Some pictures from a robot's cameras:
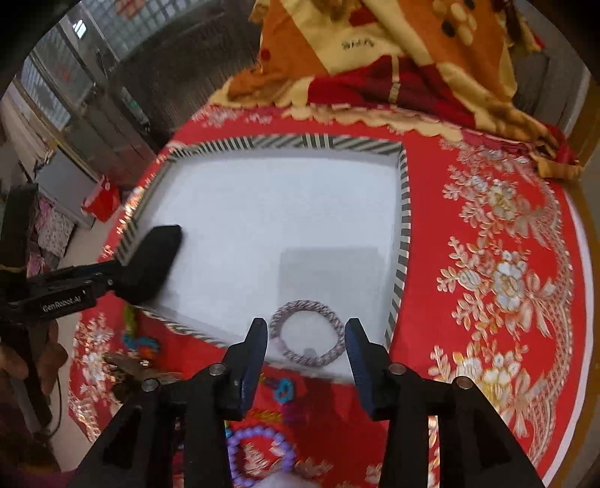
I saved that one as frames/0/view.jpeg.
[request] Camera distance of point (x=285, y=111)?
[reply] 12.5 in
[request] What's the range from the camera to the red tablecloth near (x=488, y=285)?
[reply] 6.6 in
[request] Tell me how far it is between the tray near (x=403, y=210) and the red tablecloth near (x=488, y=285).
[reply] 4.4 in
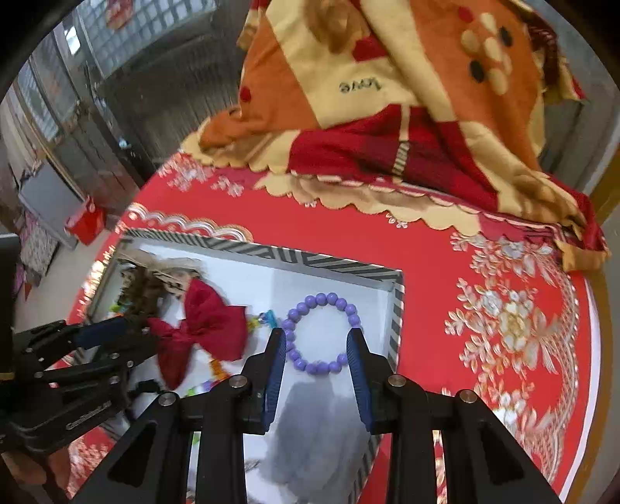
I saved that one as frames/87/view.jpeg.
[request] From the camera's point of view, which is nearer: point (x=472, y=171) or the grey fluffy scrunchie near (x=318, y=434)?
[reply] the grey fluffy scrunchie near (x=318, y=434)
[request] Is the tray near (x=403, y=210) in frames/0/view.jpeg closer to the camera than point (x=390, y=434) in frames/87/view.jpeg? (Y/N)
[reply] N
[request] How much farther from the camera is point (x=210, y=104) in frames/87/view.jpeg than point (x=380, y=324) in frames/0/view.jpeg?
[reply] 13.7 in
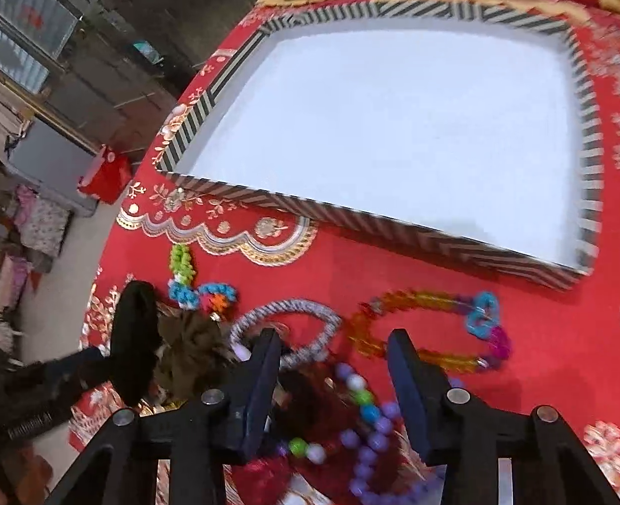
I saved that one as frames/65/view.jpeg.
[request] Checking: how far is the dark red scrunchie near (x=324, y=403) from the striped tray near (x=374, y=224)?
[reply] 3.8 in
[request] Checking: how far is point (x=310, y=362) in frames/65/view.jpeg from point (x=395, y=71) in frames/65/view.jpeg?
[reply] 9.1 in
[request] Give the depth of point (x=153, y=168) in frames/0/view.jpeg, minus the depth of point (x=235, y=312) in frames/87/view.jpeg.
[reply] 5.6 in
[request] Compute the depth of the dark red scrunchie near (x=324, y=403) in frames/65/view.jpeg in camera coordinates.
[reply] 5.7 in
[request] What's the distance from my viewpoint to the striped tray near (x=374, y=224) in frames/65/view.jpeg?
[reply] 6.1 in
